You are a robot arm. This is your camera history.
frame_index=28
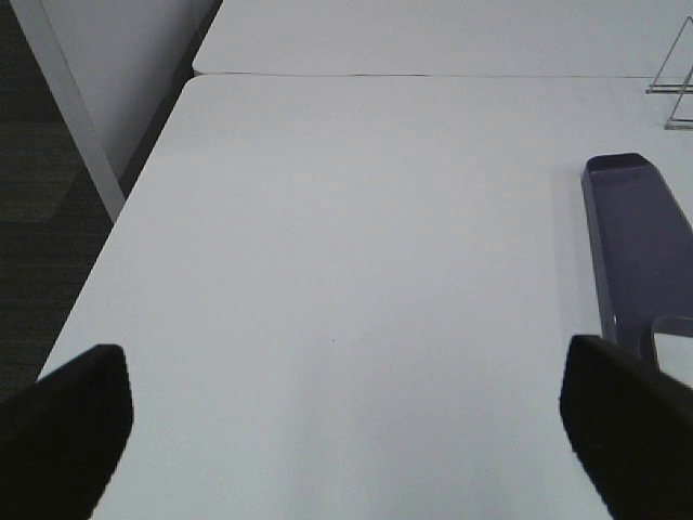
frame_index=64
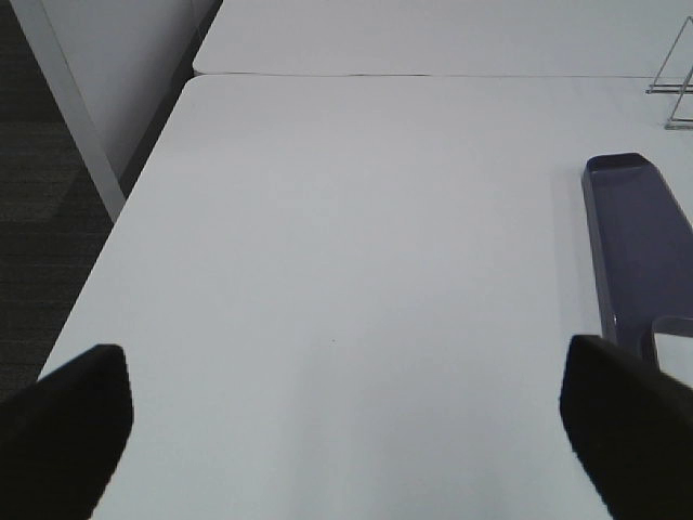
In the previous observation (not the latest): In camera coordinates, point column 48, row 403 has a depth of 9.0 cm.
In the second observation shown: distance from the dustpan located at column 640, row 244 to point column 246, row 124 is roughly 42.2 cm
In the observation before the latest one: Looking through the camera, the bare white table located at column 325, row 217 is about 51.3 cm away.
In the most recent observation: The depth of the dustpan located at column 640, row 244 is 48.4 cm.
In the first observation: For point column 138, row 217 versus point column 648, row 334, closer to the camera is point column 648, row 334.
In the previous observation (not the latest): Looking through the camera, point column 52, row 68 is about 49.9 cm away.
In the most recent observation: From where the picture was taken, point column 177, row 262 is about 47.8 cm away.
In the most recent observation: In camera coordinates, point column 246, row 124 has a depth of 61.3 cm.
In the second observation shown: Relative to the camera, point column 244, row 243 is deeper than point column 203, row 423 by 11.2 cm.
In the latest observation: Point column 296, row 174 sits 55.5 cm from the camera.
